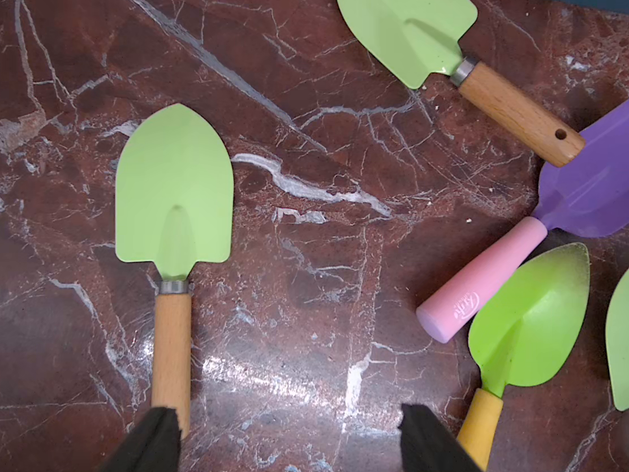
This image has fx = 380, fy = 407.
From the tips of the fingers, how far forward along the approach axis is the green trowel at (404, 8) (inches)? About 8.8 inches
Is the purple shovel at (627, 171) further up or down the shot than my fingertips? Up
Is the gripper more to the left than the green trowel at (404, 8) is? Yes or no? Yes
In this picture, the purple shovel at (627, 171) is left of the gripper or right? Right
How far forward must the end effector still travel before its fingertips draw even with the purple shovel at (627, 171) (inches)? About 7.2 inches
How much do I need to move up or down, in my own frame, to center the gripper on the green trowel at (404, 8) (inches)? 3.4 inches up
